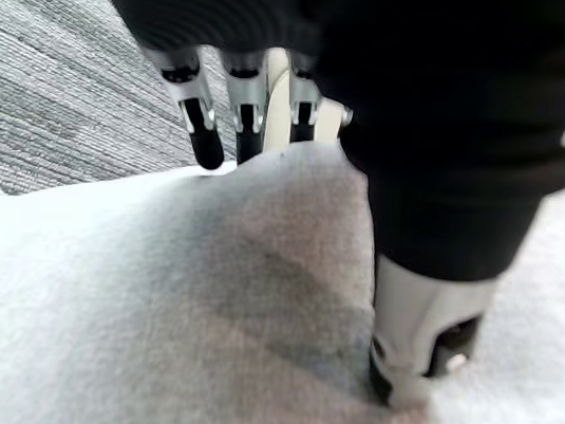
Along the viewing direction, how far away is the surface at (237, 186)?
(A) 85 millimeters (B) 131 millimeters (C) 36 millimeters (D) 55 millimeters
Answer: B
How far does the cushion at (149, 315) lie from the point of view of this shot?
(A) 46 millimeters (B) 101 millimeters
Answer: B
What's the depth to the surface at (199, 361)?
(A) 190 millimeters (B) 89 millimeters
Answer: B
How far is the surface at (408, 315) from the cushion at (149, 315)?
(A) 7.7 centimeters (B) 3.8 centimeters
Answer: A
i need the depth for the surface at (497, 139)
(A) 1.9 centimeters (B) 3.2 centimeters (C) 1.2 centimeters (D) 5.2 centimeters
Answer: D
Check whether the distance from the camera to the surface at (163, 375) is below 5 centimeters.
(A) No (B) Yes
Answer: A
